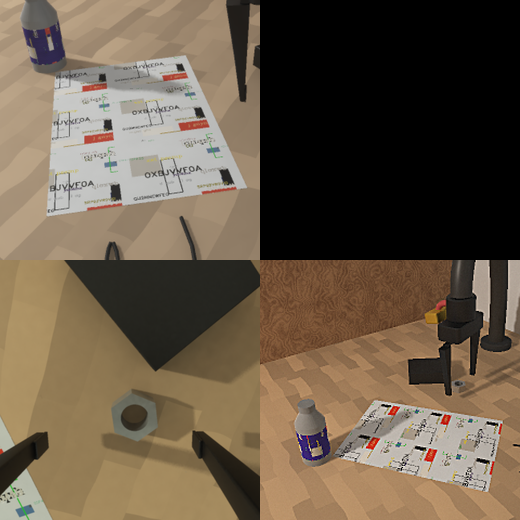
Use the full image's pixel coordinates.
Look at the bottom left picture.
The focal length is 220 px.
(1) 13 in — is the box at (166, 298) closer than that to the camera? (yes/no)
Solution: Yes
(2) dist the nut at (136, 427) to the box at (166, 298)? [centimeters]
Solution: 9.3 cm
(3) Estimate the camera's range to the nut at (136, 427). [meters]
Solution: 0.168 m
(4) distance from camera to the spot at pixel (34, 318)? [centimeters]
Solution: 16.2 cm
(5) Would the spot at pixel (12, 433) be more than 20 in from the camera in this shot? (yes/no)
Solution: No
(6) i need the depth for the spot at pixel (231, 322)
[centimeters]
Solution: 16.2 cm
